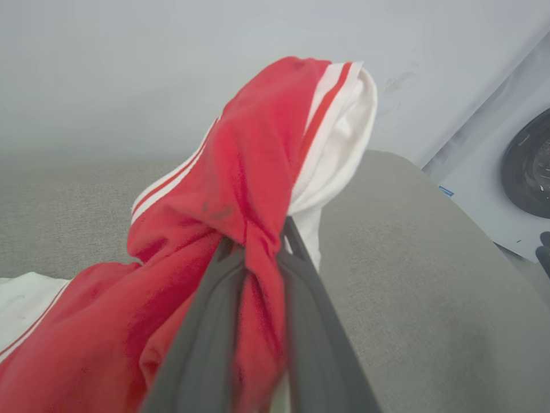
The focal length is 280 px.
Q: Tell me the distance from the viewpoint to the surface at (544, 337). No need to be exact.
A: 44cm.
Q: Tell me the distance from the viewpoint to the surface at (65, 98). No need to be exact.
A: 40cm.
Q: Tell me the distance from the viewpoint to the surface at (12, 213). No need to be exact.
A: 28cm.
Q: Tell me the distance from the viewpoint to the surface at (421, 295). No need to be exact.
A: 39cm.
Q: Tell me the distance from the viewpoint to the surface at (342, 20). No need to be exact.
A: 50cm.
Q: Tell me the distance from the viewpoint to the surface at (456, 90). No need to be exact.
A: 81cm.
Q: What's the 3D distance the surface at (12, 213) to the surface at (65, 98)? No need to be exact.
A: 21cm.
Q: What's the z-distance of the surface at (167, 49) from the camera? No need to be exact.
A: 41cm.
